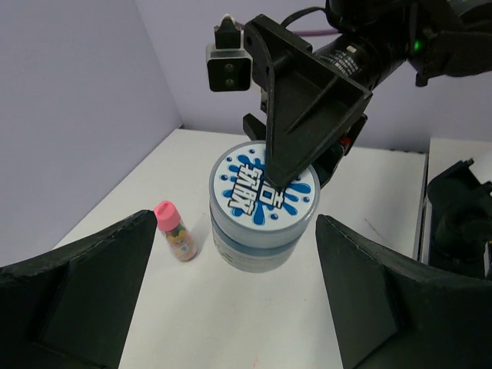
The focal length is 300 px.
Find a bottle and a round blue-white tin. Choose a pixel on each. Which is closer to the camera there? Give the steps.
Bottle: at (170, 223), depth ≈ 49.5 cm
Round blue-white tin: at (260, 222), depth ≈ 15.9 cm
Compare the depths: 15.9 < 49.5
Closer: round blue-white tin
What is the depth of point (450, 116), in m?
0.625
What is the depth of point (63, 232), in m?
0.688
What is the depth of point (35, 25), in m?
0.569
